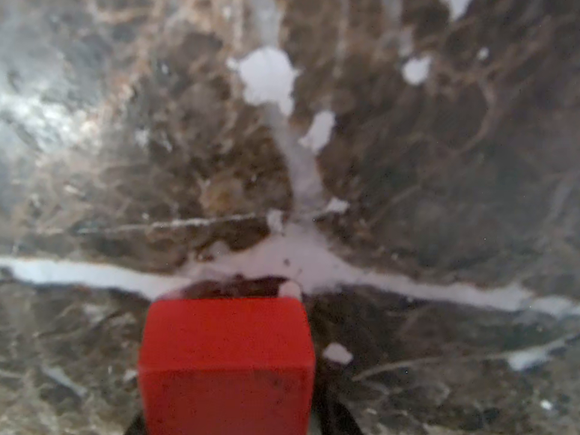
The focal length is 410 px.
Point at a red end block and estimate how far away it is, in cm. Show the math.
Position in the image: (226, 354)
Edges: (146, 420), (307, 420)
Apparent span = 307 - 146 = 161 px
Actual span: about 3.0 cm
Distance = focal length * actual span / apparent span = 410 * 3.0 / 161 = 7.6 cm
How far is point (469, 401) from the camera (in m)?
0.095
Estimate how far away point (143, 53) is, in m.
0.057
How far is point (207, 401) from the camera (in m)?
0.072
